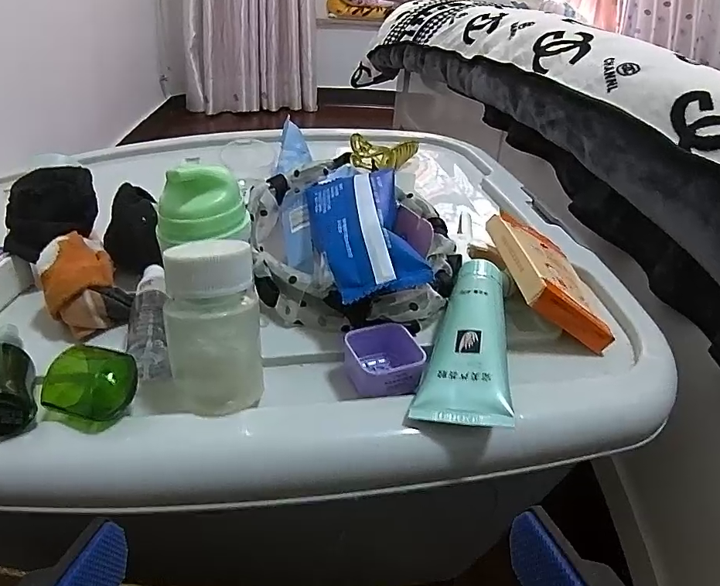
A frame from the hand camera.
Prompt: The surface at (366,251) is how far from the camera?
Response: Somewhere near 23.1 cm.

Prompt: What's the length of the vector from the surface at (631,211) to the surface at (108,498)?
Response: About 48.5 cm apart.

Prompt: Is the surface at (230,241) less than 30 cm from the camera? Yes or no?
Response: yes

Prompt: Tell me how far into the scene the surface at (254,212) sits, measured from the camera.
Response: It's about 29.1 cm away.

